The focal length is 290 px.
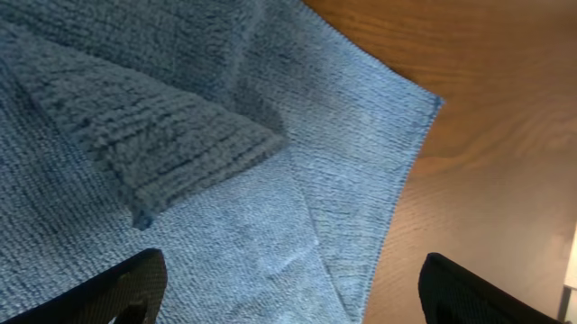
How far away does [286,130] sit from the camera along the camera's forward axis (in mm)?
157

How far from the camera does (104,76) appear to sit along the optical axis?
0.09 metres

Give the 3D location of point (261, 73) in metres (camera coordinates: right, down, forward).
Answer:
(-0.014, -0.044, 0.143)

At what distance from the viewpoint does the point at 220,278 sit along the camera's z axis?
5.71 inches

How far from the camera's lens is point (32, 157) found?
0.318 ft

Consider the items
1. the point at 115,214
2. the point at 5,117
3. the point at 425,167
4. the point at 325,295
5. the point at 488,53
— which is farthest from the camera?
the point at 488,53

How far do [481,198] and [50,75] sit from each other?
361 mm

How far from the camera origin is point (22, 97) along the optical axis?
0.09 meters

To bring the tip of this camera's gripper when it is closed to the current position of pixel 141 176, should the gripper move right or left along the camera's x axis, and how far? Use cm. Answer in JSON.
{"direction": "left", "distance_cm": 4.3}

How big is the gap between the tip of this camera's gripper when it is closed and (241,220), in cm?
5.7

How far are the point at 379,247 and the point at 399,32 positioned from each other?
0.492ft

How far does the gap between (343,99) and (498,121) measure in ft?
0.72

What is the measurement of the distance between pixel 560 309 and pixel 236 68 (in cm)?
86.2

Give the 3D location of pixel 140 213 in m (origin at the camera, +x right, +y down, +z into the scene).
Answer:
(-0.045, 0.015, 0.086)

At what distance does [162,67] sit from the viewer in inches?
4.65

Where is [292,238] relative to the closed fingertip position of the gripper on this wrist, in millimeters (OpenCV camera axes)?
(2, 10, 72)

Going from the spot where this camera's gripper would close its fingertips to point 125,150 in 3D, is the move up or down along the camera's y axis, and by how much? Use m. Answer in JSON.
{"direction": "up", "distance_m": 0.037}

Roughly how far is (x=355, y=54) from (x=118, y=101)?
13.2 cm

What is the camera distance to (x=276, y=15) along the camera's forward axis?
142 mm

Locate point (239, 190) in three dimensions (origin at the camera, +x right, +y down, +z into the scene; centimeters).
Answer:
(-2.5, 1.3, 14.2)

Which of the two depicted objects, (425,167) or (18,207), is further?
(425,167)

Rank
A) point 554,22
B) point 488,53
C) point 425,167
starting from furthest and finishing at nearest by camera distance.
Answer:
point 554,22, point 488,53, point 425,167

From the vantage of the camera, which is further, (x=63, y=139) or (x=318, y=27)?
(x=318, y=27)

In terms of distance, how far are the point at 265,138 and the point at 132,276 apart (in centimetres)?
7.2

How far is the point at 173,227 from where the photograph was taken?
0.12 metres

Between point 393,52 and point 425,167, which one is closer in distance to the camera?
point 393,52

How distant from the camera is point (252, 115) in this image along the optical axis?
14.5cm
